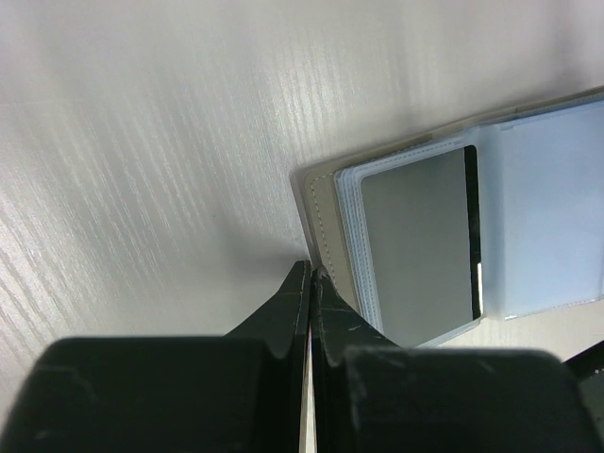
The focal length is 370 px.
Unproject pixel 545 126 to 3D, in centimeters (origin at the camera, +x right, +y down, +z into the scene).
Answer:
(10.0, -4.2, 15.2)

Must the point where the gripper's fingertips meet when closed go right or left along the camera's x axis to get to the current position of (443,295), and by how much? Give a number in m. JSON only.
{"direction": "right", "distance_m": 0.061}

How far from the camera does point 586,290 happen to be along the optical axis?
0.182m

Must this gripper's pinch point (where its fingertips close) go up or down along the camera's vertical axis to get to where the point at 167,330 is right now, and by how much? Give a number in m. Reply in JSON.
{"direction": "down", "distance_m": 0.020}

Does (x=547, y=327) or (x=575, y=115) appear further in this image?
(x=547, y=327)

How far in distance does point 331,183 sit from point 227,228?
4.3 cm

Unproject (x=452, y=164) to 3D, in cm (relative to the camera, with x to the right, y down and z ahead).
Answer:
(6.0, -2.6, 15.1)

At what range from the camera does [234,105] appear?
0.411 feet

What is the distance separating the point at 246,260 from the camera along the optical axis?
14.2 cm

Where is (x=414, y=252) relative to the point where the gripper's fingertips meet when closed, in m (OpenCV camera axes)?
(0.045, -0.008, 0.007)

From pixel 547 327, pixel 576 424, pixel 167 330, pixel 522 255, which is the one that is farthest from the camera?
pixel 547 327

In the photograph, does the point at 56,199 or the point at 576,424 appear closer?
the point at 576,424

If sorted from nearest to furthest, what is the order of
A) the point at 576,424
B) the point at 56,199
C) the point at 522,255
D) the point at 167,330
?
the point at 576,424, the point at 56,199, the point at 167,330, the point at 522,255

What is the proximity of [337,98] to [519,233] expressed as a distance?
0.335ft

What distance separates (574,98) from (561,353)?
0.517ft

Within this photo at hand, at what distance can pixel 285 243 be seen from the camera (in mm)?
145

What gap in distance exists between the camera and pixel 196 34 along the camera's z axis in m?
0.116

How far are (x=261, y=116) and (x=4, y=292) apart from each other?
10.2 cm

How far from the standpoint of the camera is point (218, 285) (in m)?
0.141

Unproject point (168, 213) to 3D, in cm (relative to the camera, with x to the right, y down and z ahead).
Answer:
(-4.8, -0.5, 12.7)

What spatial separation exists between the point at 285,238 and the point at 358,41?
0.255ft

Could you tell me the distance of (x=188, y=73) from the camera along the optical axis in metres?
0.118

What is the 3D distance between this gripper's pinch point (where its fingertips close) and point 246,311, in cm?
2.9

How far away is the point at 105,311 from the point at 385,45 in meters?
0.141

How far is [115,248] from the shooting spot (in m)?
0.125

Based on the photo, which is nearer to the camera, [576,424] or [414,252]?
[576,424]

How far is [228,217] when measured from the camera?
0.135 metres
